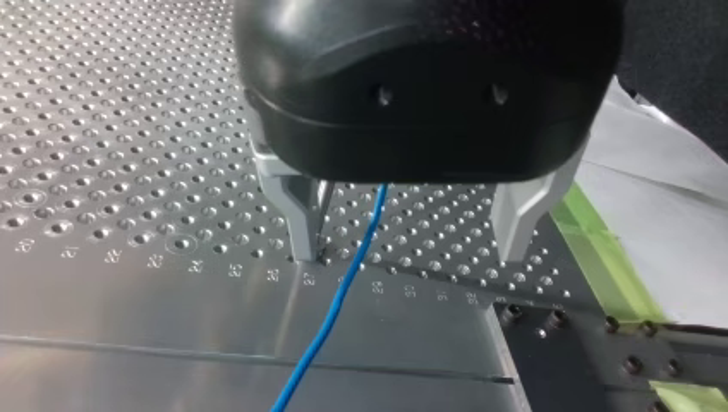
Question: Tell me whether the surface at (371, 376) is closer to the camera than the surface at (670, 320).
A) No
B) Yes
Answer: B

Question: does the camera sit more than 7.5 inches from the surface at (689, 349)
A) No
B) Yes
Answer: B

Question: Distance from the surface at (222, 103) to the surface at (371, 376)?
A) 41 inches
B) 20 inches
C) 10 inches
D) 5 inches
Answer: C

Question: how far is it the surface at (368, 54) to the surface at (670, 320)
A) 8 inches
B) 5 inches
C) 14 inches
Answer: C

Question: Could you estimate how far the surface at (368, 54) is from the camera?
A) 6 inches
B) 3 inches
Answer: B

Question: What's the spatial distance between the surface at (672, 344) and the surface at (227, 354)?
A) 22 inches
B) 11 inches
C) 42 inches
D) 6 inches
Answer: B

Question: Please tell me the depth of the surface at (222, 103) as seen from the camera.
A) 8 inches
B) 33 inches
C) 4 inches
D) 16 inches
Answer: D

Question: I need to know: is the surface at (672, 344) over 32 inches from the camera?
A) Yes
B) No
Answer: B

